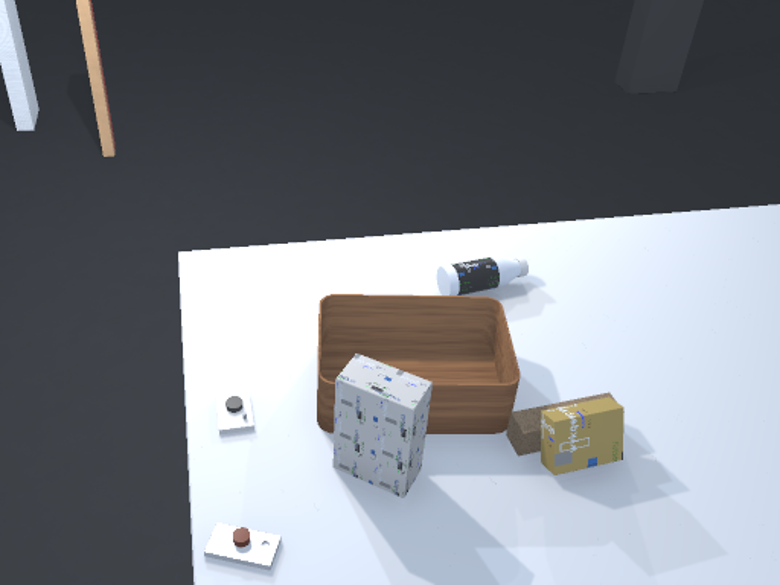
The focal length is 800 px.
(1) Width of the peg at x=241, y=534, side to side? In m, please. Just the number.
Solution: 0.019
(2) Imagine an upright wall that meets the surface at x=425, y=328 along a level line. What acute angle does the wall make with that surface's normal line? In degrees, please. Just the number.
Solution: 90
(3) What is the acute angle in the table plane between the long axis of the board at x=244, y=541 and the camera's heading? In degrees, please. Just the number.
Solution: 81
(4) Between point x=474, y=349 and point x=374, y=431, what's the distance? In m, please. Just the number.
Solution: 0.295
